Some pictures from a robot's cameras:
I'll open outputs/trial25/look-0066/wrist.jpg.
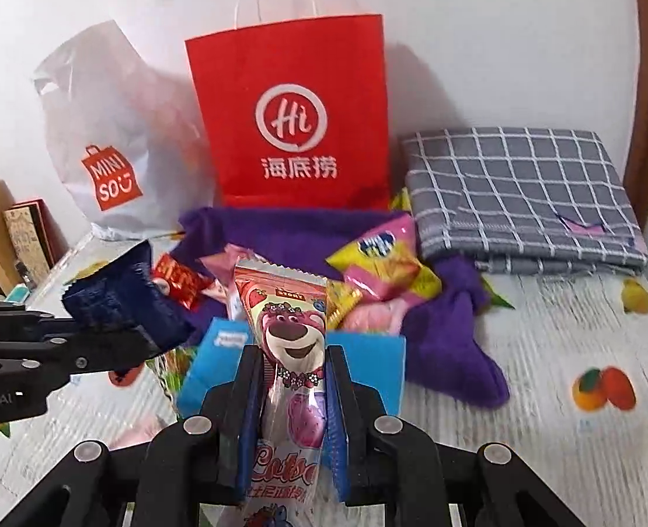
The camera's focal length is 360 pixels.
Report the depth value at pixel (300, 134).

0.406 meters.

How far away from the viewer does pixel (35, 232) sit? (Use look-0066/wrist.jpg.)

0.676 meters.

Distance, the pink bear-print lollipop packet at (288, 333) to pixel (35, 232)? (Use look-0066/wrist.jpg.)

0.902 meters.

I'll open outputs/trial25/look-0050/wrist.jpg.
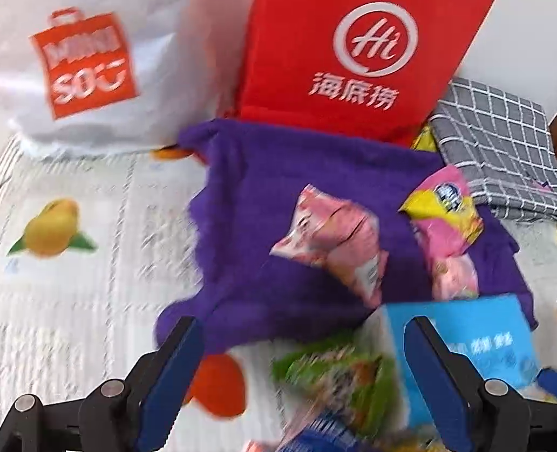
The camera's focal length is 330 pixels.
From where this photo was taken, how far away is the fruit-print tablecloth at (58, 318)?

0.207 meters.

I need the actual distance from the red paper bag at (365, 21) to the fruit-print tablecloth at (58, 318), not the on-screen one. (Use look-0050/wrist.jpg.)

0.363 meters.

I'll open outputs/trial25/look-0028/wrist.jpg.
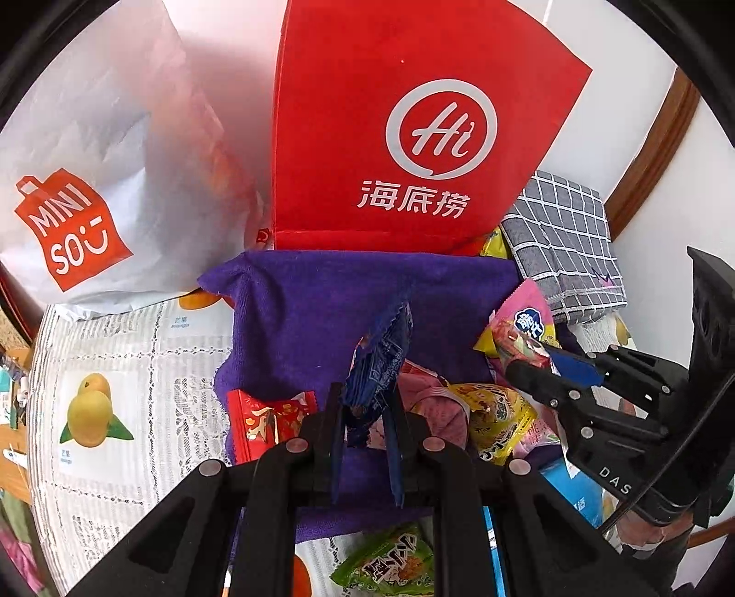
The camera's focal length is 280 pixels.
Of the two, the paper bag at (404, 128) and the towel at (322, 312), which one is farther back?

The towel.

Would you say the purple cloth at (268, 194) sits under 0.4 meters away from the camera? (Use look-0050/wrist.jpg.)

Yes.

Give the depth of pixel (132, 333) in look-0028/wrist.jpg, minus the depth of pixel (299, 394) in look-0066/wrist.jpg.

0.088 meters.

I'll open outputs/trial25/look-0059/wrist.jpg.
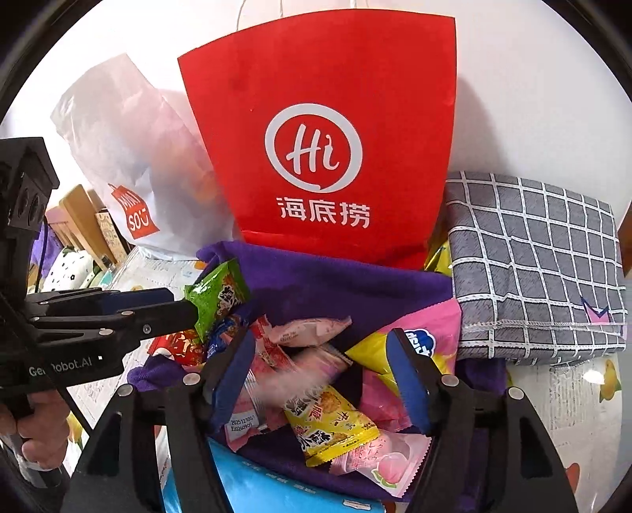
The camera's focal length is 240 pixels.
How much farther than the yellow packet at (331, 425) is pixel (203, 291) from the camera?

0.068 meters.

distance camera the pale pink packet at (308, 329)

0.206 meters.

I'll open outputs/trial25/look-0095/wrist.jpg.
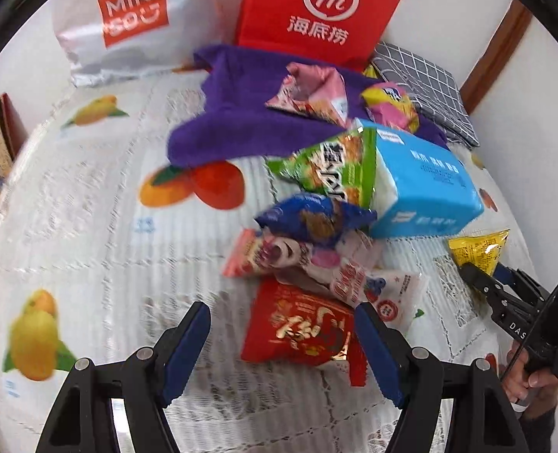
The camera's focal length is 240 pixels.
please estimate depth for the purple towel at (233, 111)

0.173 meters.

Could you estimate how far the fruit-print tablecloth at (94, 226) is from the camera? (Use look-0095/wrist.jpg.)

0.133 meters.

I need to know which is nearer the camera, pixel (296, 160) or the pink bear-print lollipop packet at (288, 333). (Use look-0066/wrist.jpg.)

The pink bear-print lollipop packet at (288, 333).

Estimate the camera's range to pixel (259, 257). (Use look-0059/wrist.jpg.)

0.288 meters.

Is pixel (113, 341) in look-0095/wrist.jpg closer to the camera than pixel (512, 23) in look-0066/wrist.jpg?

Yes.

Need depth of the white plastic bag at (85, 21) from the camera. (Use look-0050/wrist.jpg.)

0.188 meters.

